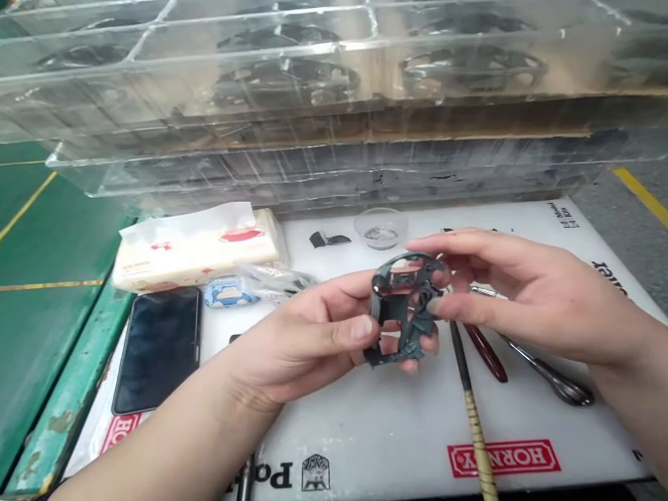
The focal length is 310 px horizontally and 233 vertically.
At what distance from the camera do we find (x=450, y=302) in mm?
181

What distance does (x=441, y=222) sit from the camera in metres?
0.414

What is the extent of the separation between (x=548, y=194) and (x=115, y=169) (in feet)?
1.723

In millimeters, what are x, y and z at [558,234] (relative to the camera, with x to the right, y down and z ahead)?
(291, -26, 380)

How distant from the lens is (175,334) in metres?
0.357

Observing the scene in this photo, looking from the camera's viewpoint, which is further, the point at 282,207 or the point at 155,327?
the point at 282,207

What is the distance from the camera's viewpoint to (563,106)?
0.732 ft

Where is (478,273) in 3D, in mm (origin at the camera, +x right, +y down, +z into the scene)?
(125, 26, 260)

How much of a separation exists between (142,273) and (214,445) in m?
0.234

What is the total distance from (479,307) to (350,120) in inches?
8.41

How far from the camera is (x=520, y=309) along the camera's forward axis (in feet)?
0.569

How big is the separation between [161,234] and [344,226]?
0.217m

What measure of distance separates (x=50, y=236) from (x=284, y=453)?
1.752ft

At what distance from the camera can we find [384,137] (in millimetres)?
253

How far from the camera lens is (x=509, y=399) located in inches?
11.05

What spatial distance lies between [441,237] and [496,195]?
11.73 inches

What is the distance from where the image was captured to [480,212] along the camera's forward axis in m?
0.418

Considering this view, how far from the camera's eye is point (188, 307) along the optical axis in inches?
14.78

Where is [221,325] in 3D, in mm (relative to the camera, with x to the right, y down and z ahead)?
(-125, 112, 370)
